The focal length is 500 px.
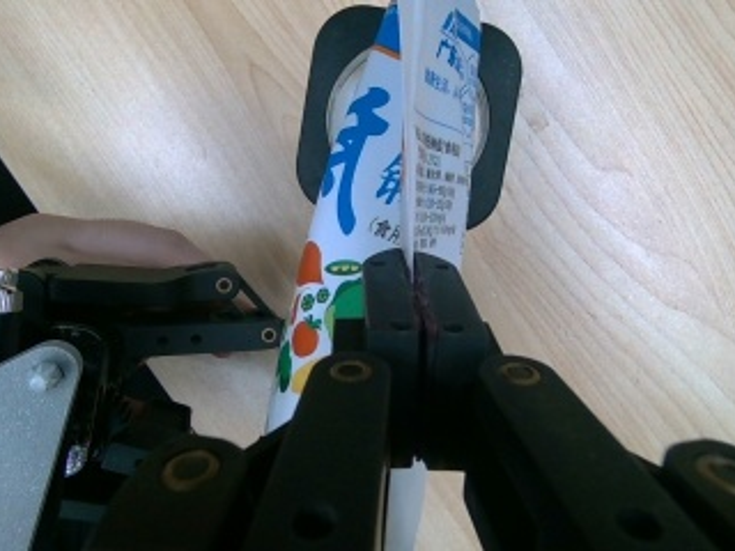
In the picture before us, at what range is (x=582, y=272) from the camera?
259mm

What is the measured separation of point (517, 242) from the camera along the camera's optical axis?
258 mm

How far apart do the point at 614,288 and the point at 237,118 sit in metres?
0.215

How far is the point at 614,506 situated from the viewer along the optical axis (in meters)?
0.049

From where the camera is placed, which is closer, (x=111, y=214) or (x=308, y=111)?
(x=308, y=111)

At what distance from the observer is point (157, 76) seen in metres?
0.256

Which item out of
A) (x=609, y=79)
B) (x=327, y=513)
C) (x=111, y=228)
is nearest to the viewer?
(x=327, y=513)

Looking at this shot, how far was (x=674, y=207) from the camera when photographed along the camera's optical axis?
0.254m

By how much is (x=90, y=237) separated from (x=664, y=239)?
0.863ft

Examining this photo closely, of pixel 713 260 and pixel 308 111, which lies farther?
pixel 713 260

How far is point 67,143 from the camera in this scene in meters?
0.261

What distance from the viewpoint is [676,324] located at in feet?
0.853

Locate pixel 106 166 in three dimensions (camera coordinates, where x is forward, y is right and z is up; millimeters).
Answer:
(261, -139, 58)

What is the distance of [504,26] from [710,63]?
0.104 meters

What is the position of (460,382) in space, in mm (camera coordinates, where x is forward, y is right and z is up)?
(79, 15, -17)

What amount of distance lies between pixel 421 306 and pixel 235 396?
0.208m

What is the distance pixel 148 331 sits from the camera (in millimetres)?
146

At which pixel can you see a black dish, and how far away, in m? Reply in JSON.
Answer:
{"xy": [492, 150], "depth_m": 0.174}
